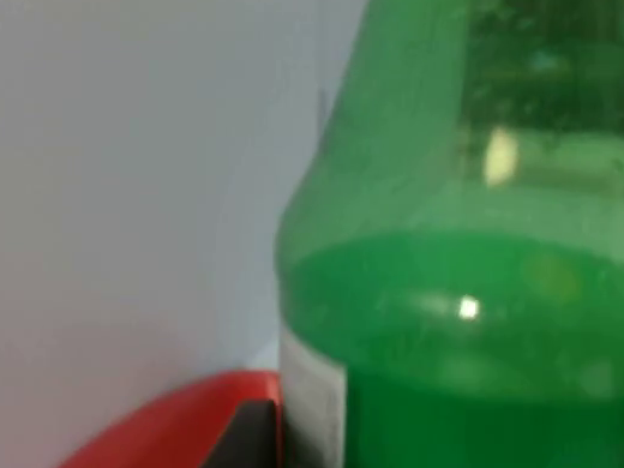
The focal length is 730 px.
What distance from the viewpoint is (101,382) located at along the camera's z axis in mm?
303

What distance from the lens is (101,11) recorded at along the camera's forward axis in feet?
0.893

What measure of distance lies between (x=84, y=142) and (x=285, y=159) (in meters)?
0.174

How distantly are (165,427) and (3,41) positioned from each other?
0.160 m

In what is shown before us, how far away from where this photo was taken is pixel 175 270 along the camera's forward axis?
34.3 cm

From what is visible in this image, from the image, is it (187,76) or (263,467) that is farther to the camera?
(187,76)

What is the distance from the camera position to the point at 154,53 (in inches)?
12.01

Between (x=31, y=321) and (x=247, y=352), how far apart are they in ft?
0.564

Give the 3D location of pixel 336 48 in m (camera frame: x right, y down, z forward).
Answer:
(0.016, -0.120, 0.479)

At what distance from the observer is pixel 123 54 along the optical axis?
28.6cm

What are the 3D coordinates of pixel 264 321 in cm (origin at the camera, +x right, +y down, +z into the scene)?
(-2.9, 5.3, 44.3)

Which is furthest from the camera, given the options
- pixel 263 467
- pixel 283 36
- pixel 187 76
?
pixel 283 36

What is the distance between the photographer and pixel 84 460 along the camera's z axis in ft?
0.894

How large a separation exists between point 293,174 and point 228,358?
11.9cm

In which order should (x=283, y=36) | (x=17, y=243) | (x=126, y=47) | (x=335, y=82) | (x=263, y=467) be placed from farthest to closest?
1. (x=335, y=82)
2. (x=283, y=36)
3. (x=126, y=47)
4. (x=17, y=243)
5. (x=263, y=467)

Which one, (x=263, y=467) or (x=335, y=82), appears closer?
(x=263, y=467)

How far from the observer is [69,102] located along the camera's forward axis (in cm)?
26.4

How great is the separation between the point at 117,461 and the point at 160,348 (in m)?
0.073

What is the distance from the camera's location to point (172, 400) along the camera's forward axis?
12.71 inches

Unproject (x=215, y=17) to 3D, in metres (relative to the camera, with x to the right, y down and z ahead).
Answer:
(-0.045, -0.101, 0.344)

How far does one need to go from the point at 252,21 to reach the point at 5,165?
6.87 inches

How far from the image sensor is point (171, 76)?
1.044 feet
